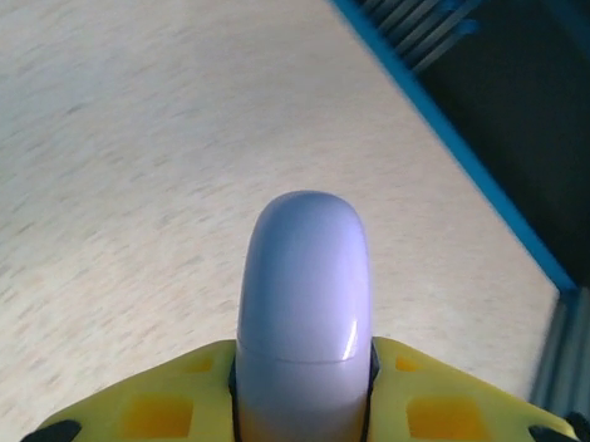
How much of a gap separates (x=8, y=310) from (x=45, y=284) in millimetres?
22

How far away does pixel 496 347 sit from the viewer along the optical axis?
1.557 ft

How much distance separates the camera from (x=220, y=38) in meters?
0.442

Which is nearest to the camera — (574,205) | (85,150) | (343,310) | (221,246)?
(343,310)

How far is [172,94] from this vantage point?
0.377 meters

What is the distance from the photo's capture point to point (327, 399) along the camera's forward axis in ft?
0.218

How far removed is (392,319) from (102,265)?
0.235 metres

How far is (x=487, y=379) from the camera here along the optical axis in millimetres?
446

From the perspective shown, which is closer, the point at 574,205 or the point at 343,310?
the point at 343,310

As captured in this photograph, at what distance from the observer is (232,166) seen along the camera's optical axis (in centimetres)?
38.2

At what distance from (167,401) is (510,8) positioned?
2.038 ft

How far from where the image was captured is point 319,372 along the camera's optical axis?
0.215ft

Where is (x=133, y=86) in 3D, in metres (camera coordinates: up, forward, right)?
(0.101, 0.358, -0.120)

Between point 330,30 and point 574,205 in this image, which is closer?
point 330,30

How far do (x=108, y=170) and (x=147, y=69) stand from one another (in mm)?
103

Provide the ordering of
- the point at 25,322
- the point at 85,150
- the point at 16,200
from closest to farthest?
1. the point at 25,322
2. the point at 16,200
3. the point at 85,150

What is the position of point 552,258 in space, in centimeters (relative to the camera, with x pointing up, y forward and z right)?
(-4.9, 65.8, 34.7)

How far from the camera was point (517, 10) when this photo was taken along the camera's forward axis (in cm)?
55.3

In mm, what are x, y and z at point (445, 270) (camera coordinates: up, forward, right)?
(-48, 483, 147)

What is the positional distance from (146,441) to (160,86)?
350 mm

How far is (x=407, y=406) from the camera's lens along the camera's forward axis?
68 millimetres

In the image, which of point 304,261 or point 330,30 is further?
point 330,30

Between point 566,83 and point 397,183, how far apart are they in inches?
9.92
